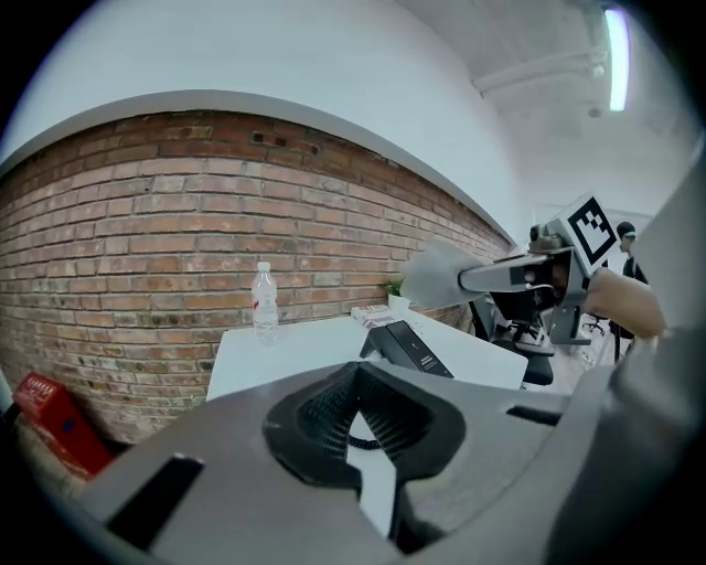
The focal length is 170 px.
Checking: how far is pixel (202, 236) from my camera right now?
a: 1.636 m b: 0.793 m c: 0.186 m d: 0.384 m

d

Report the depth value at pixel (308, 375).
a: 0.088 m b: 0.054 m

a

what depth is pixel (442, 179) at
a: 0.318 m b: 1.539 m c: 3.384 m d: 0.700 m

d

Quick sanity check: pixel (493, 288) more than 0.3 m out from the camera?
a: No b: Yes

a

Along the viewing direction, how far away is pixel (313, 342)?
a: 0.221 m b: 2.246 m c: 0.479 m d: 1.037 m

c

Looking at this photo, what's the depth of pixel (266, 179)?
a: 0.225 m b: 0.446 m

b

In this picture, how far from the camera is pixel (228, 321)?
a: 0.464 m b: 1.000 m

a

